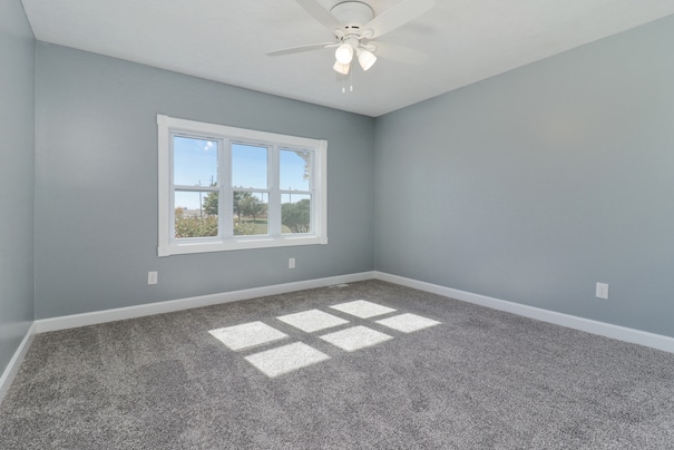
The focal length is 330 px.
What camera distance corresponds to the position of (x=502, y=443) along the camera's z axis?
147 centimetres

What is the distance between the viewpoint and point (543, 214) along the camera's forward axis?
3145mm

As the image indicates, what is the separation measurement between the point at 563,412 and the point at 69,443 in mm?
2363

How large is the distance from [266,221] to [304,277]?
2.95ft

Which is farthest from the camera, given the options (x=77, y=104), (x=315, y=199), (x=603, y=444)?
(x=315, y=199)

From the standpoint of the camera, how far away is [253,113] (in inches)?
152

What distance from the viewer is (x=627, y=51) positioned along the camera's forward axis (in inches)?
103

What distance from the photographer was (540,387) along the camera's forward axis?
1957 mm

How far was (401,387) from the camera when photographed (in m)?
1.94

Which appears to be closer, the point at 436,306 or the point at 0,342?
the point at 0,342

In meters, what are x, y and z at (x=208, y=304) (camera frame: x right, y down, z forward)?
(-1.39, 0.87, 3.56)

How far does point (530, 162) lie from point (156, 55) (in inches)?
144

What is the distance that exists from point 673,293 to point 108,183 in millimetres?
4710

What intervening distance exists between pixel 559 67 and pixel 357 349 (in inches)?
120

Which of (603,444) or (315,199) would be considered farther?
(315,199)

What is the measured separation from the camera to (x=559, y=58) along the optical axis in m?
2.98

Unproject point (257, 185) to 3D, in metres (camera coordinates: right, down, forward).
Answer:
(-0.99, -0.49, 4.08)

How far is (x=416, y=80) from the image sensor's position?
3557 millimetres

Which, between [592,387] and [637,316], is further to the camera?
[637,316]

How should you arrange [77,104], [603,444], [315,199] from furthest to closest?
[315,199], [77,104], [603,444]

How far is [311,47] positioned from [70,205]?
247cm

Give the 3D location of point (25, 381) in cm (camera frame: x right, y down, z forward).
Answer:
(-187, 94, 195)

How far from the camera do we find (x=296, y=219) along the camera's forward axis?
447 cm
